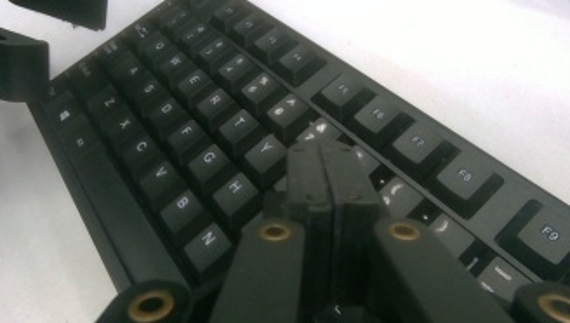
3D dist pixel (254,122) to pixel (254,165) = 2.1 cm
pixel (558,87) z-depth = 15.9 cm
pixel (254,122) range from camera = 15.5 cm
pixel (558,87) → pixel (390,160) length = 8.8 cm
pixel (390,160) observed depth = 13.7 cm
